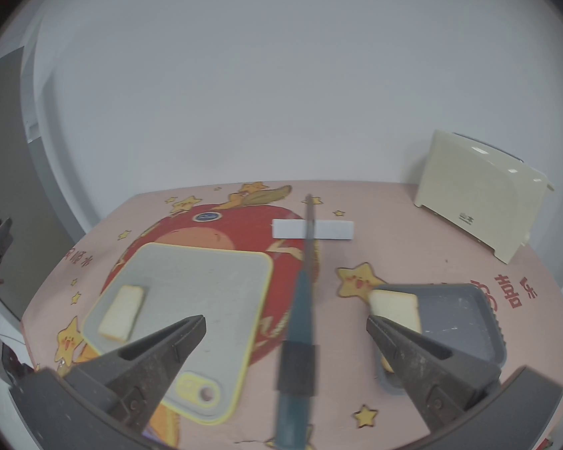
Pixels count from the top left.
Between the spot at (376, 130) and the spot at (378, 181), the one that lies farther from the camera is the spot at (378, 181).
Between the spot at (238, 122) and the spot at (334, 300), the one that lies farther from the camera is the spot at (238, 122).
Between the spot at (227, 233) and the spot at (250, 319), the one that lies farther from the camera is the spot at (227, 233).
